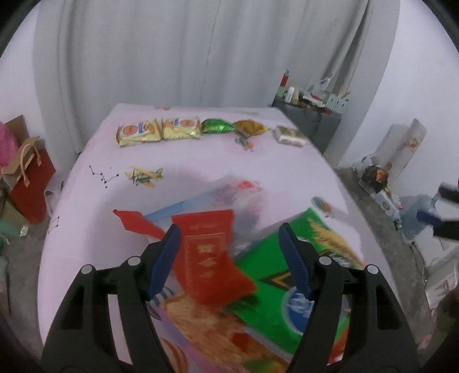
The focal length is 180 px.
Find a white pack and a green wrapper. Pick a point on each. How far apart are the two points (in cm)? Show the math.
White pack: at (290, 136), depth ≈ 42.4 cm
Green wrapper: at (217, 126), depth ≈ 39.7 cm
Offset across the image ≈ 18.5 cm
Depth offset = 42.4 - 39.7 = 2.7 cm
Total distance = √(offset across the image² + depth offset²) = √(18.5² + 2.7²) = 18.7 cm
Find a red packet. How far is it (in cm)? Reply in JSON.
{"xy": [208, 252], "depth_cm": 16.2}
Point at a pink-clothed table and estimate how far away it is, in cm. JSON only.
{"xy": [287, 172], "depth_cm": 35.5}
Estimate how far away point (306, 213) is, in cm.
27.2
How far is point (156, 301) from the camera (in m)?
0.151
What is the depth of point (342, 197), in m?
0.335
